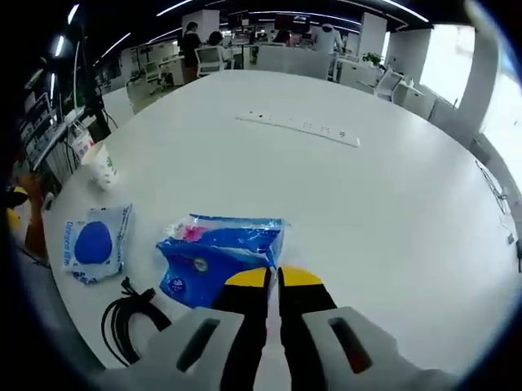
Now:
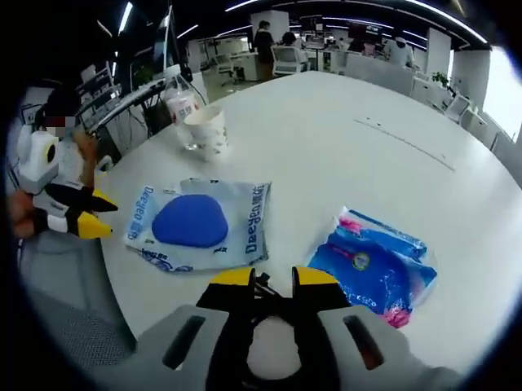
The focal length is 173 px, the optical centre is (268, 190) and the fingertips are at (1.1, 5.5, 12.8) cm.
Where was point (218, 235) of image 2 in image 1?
[106, 251]
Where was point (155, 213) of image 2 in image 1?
[75, 241]
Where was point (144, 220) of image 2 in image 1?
[70, 248]
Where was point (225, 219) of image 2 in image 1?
[110, 238]
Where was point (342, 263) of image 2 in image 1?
[185, 266]
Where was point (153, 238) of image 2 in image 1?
[77, 261]
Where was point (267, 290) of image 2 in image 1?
[129, 290]
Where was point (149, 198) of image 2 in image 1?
[71, 230]
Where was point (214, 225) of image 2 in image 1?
[104, 244]
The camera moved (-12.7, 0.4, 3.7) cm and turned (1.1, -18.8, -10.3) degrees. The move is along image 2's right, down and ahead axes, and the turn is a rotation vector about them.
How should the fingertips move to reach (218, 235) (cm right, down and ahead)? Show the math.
In image 1: (106, 251)
Lens distortion: too large to triangulate
Estimated depth ~ 18.0 cm
Right of the camera ~ -5.5 cm
Down from the camera ~ 4.9 cm
Offset = (right, down, depth) - fingertips = (-5.5, 4.9, 18.0) - (1.1, 5.5, 12.8) = (-6.6, -0.6, 5.2) cm
Between the fingers? no
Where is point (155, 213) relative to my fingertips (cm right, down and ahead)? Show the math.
In image 1: (75, 241)
Lens distortion: too large to triangulate
Estimated depth ~ 20.7 cm
Right of the camera ~ -16.1 cm
Down from the camera ~ 3.2 cm
Offset = (right, down, depth) - fingertips = (-16.1, 3.2, 20.7) - (1.1, 5.5, 12.8) = (-17.2, -2.3, 7.9) cm
Between the fingers? no
